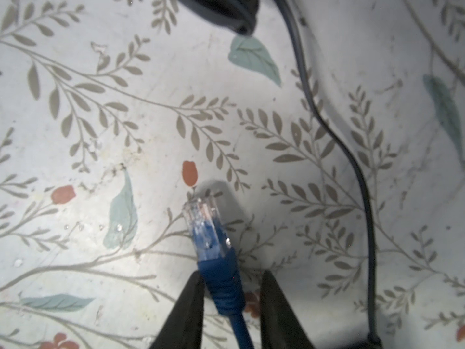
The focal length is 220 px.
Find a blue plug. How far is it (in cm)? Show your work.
Location: (217, 263)
Edge pixels: (205, 283), (239, 274)
Size in the image = √((239 - 205)² + (283 - 274)²) = 35 px
Real size ≈ 1.4 cm
Distance from the camera = focal length · real size / size in the image = 220 · 1.4 / 35 = 8.8 cm
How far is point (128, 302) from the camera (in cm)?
9.6
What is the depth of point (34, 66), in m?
0.08
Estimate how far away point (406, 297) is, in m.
0.10
